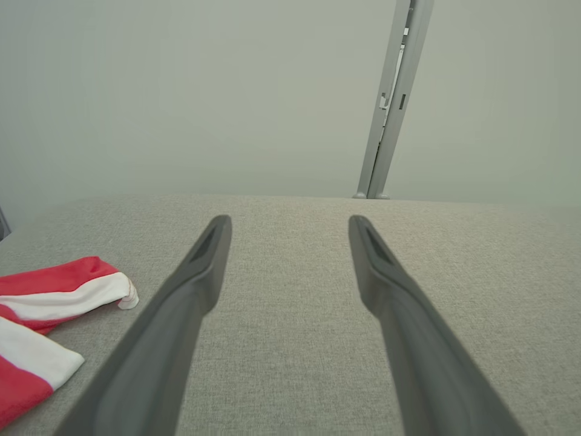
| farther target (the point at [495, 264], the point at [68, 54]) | The point at [68, 54] |
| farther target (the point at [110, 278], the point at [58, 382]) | The point at [110, 278] |
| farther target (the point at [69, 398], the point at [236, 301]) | The point at [236, 301] |
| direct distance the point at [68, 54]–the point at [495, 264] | 0.841 m |
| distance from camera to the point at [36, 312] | 0.220 m |
